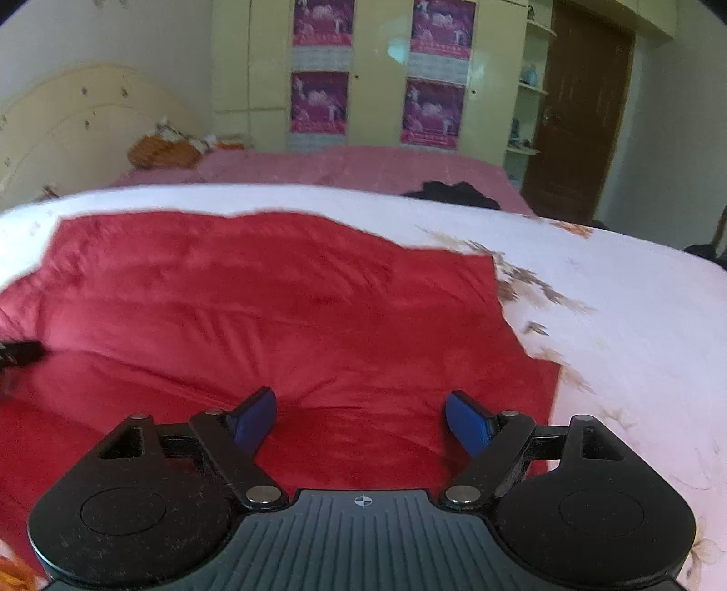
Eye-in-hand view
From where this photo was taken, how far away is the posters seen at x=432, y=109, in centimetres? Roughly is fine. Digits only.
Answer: 181
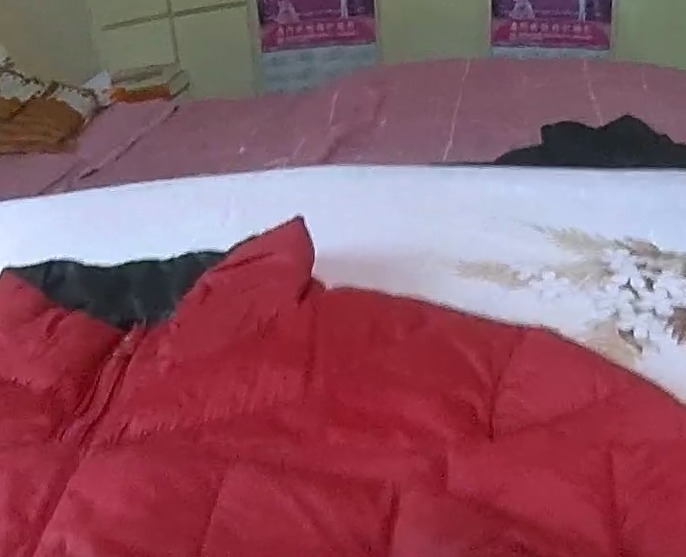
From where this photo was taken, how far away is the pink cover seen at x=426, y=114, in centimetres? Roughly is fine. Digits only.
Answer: 145
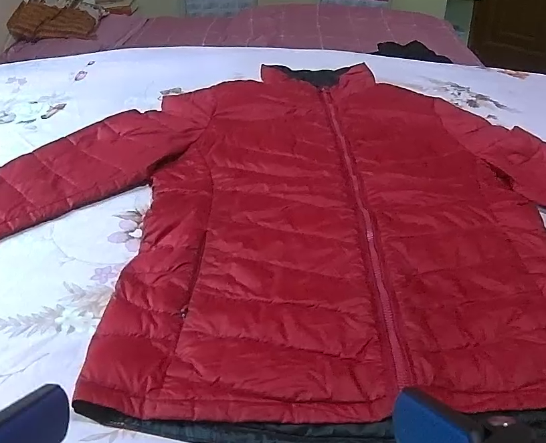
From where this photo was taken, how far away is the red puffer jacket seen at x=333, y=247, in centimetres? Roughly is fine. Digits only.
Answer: 41
